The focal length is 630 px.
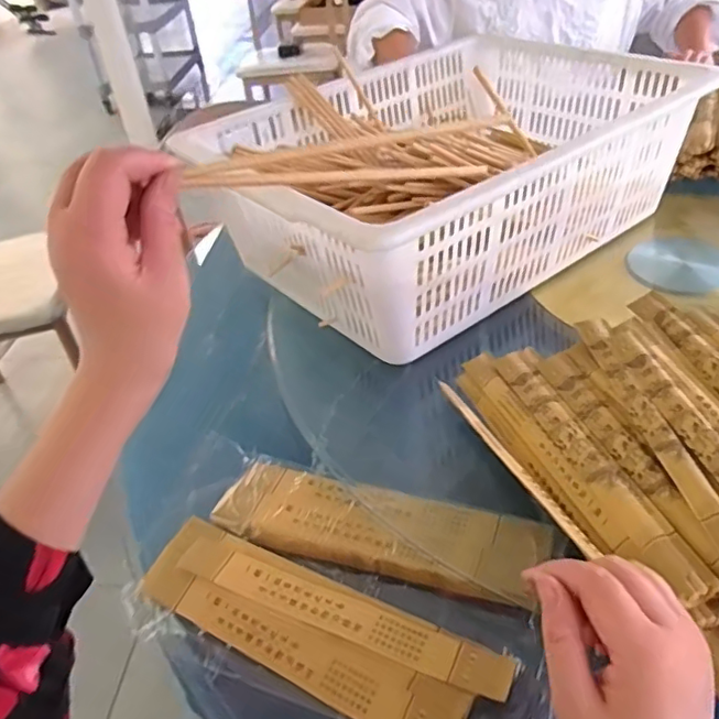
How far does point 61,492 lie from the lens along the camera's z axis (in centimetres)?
35.4

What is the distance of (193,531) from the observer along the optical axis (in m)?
0.51

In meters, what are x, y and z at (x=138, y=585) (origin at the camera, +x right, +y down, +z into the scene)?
(-0.172, 0.176, 0.491)

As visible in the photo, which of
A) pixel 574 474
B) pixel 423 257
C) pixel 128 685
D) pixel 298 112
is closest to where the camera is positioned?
pixel 574 474

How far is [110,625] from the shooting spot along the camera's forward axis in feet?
3.68

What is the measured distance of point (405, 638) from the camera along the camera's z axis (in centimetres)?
42.6

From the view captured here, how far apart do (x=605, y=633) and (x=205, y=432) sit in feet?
1.38

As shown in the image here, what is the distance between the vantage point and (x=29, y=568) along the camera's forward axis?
34.9 cm

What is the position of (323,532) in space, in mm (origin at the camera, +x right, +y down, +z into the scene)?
(-29, 137, 495)

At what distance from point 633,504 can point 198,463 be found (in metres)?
0.38

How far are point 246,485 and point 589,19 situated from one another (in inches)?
42.25

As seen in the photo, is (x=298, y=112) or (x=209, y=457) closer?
(x=209, y=457)

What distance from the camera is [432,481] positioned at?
711 mm

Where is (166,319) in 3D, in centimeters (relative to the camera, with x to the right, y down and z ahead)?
(-10.7, -2.2, 35.2)

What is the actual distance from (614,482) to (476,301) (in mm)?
245

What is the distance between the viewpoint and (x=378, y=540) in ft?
1.58

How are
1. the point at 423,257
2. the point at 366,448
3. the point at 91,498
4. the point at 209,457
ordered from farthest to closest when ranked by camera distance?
the point at 366,448 > the point at 209,457 > the point at 423,257 > the point at 91,498

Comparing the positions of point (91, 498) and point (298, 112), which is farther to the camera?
point (298, 112)

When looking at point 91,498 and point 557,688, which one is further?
point 91,498

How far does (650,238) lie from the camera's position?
2.391 feet

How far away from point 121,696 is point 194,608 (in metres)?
0.80

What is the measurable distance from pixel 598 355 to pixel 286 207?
284mm

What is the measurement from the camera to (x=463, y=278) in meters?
0.58
